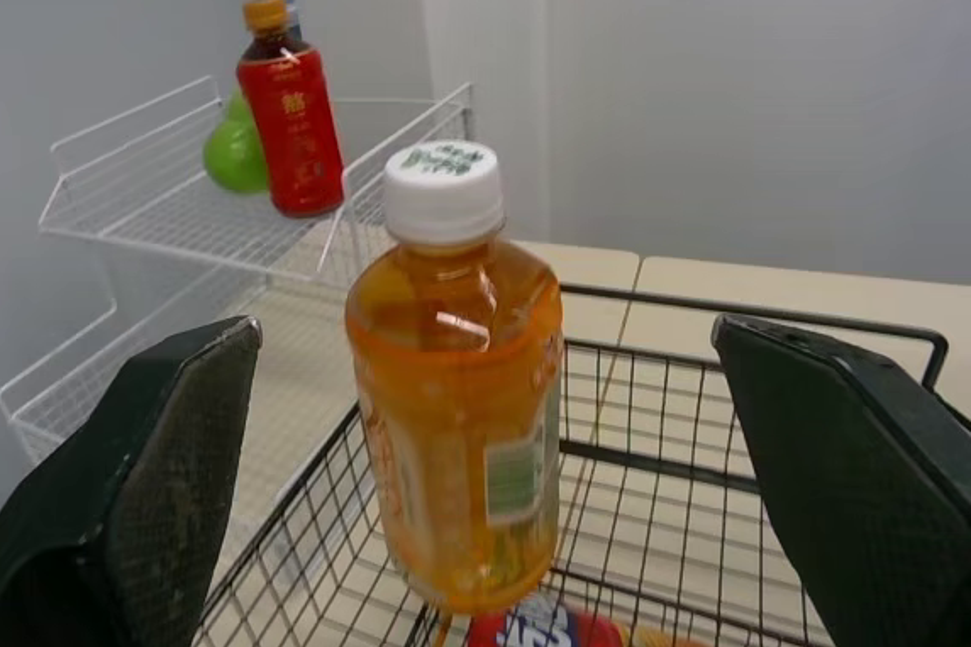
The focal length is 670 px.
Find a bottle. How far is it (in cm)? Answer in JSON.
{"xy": [453, 317], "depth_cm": 17.1}
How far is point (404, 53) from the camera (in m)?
0.864
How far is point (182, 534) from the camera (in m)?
0.071
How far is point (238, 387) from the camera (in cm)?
9.0
